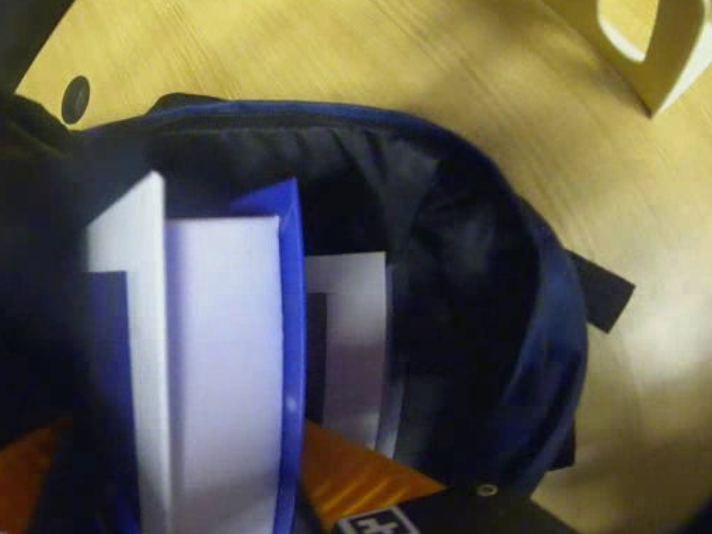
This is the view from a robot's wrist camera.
[request] How far is the blue-covered book located at (209, 386) located from the spot at pixel (153, 79) in cm? Use a full sentence.
[reply] From the blue-covered book located at (209, 386) to the spot at pixel (153, 79) it is 33.2 centimeters.
[request] Checking: how far is the spot at pixel (213, 10) from the spot at pixel (386, 24) in cm? Use a full sentence.
[reply] Taking depth into account, the spot at pixel (213, 10) and the spot at pixel (386, 24) are 14.0 centimeters apart.
[request] Determine whether the spot at pixel (215, 37) is positioned at a distance of less than 20 centimeters from the camera. Answer yes or no.
[reply] No.
[request] what is distance of the spot at pixel (213, 10) to the camera
Measure in cm. Use a full sentence.
[reply] The depth of the spot at pixel (213, 10) is 29.1 centimeters.
[request] What's the camera's distance to the blue-covered book located at (209, 386) in cm? Use a full sentence.
[reply] The range from the camera to the blue-covered book located at (209, 386) is 9.3 centimeters.
[request] Estimate how far from the lens the spot at pixel (386, 494) is. Measure in cm. Use a full sentence.
[reply] The range from the camera to the spot at pixel (386, 494) is 10.1 centimeters.
[request] Between the spot at pixel (272, 374) and the spot at pixel (386, 24), how much farther out is the latter in cm? Use a full sentence.
[reply] Seen from the camera, the spot at pixel (386, 24) lies further off than the spot at pixel (272, 374) by about 14.7 centimeters.
[request] Is the spot at pixel (153, 79) more distant from the camera than 20 centimeters? Answer yes or no.
[reply] Yes.
